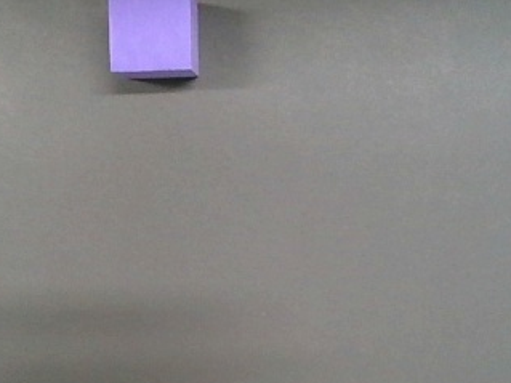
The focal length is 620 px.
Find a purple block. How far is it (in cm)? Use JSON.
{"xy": [152, 20], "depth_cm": 45.5}
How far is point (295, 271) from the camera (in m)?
0.528
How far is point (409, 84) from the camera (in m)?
0.495
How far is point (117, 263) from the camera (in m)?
0.546
